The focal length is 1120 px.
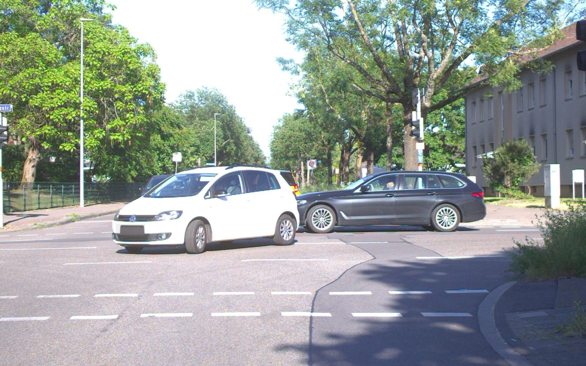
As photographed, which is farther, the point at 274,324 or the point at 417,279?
the point at 417,279

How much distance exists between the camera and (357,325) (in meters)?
10.7

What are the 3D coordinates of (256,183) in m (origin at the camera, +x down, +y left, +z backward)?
(0.01, 0.70, -21.53)

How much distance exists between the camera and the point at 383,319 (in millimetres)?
11311

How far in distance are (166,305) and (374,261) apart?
6466mm

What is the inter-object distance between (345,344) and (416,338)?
0.74m

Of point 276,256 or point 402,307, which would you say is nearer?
point 402,307

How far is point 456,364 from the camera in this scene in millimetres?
8768

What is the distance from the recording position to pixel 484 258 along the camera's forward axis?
1861cm

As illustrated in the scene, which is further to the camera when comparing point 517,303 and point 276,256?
point 276,256

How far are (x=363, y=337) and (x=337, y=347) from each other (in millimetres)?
637

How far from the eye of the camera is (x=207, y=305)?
1227cm

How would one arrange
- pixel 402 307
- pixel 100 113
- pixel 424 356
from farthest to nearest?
pixel 100 113 → pixel 402 307 → pixel 424 356

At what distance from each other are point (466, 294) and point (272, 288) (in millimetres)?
2470

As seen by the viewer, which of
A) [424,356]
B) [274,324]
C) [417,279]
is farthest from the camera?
[417,279]

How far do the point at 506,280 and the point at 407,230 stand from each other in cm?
1224

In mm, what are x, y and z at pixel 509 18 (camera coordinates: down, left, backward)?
(-6031, -7986, -41365)

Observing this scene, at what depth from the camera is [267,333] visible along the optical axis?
1024 centimetres

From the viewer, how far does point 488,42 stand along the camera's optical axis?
35365mm

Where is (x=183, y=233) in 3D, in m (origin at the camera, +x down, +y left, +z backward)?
(0.90, 1.94, -19.95)

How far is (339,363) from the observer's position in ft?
28.8

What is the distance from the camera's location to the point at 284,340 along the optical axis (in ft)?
32.2

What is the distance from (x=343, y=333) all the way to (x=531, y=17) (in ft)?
95.4
